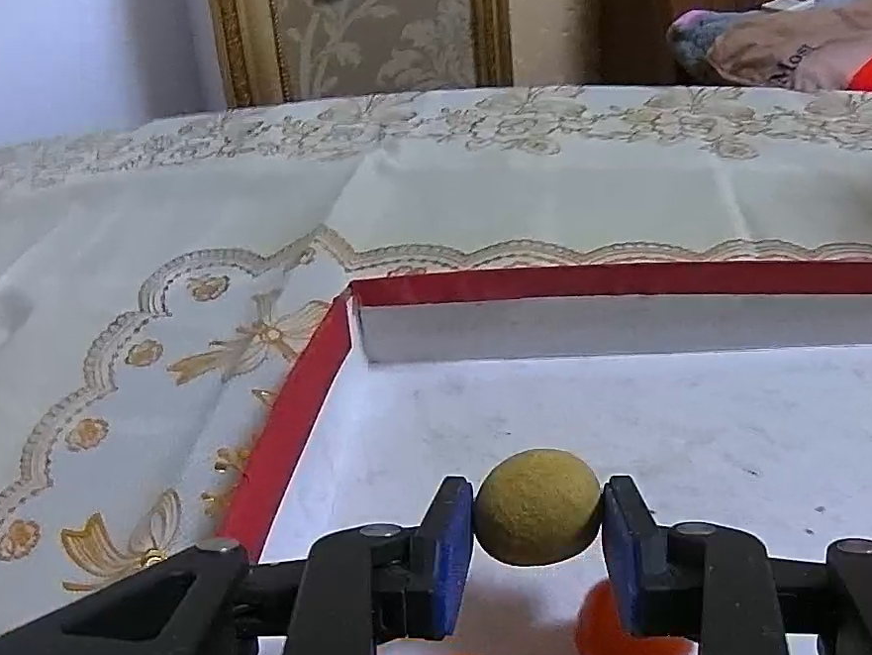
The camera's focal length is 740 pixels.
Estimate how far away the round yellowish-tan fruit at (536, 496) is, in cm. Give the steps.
Real span ~ 2.4 cm
Endpoints: (536, 449), (536, 565)
Apparent span = 565 - 449 = 116 px
Depth = focal length * real span / apparent span = 740 * 2.4 / 116 = 15.3 cm
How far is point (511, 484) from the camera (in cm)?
14.6
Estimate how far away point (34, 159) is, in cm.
51.7
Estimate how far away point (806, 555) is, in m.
0.189
